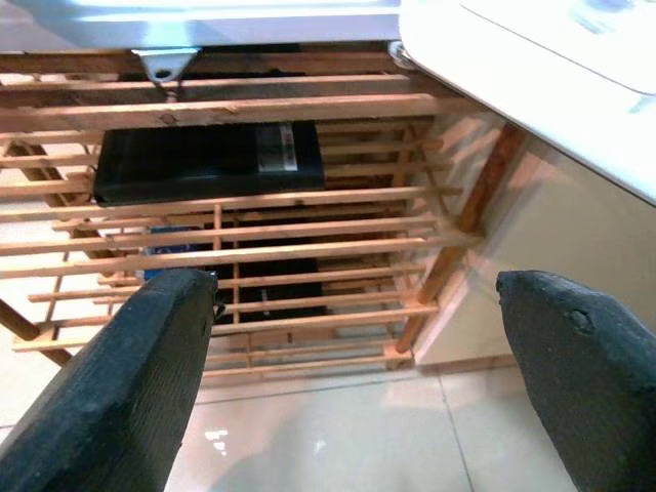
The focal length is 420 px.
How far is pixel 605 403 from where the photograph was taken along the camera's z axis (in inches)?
2.56

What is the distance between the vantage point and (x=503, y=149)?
0.395 meters

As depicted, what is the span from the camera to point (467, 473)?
753 millimetres

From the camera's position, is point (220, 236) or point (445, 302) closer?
point (220, 236)

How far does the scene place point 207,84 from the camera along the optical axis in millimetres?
307

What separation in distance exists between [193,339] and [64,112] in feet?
0.912

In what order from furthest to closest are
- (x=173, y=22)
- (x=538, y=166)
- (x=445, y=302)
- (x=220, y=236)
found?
(x=445, y=302)
(x=220, y=236)
(x=538, y=166)
(x=173, y=22)

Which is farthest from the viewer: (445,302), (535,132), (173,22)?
(445,302)

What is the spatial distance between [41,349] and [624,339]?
695 millimetres

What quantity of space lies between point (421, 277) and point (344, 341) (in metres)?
0.251

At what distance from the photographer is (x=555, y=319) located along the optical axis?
3.06 inches

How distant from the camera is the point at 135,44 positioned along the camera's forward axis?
0.301m

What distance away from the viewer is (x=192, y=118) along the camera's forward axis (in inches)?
11.82

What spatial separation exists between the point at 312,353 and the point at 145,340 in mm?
799

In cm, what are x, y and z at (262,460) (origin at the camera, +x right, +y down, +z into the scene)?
(-11.1, 39.9, 75.0)

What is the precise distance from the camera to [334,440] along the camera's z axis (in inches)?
30.40

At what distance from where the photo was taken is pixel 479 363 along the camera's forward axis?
84.6 cm

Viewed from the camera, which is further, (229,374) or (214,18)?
(229,374)

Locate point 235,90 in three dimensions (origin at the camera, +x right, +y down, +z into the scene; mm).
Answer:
(-66, -112, 307)

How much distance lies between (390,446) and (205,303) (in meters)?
0.785

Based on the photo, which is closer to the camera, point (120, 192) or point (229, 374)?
point (120, 192)

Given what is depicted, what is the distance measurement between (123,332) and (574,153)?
0.654 feet

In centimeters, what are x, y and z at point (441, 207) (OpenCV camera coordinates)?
(14.6, -4.2, 51.5)
